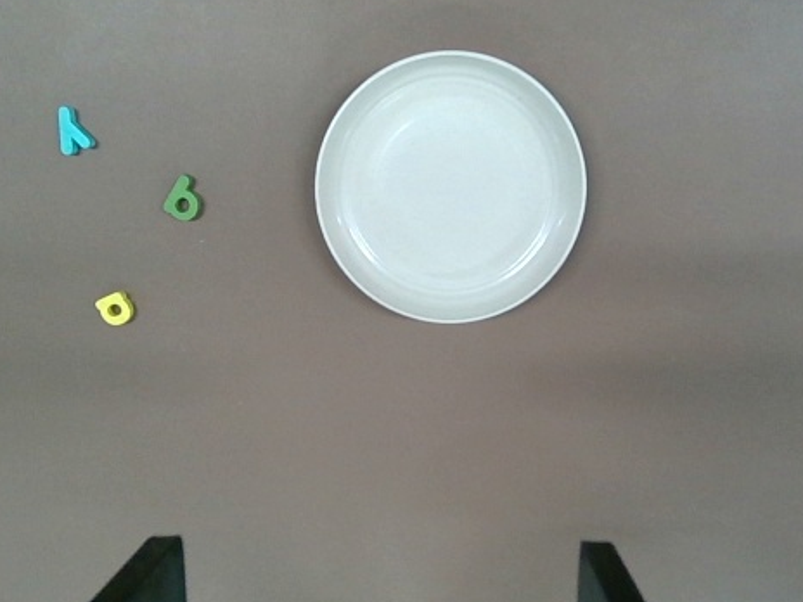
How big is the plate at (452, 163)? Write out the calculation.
Physical size ≈ 19.8 cm
Edges: (450, 51), (450, 322)
Apparent size = 322 - 51 = 271 px
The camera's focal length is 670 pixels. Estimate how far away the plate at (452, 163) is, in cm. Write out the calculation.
Distance from the camera = focal length × physical size / apparent size = 670 × 19.8 / 271 = 49.0 cm
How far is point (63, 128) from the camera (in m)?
0.495
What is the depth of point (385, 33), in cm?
48.1
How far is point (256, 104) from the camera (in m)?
0.496
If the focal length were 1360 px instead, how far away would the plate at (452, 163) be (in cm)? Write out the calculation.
Distance from the camera = focal length × physical size / apparent size = 1360 × 19.8 / 271 = 99.4 cm
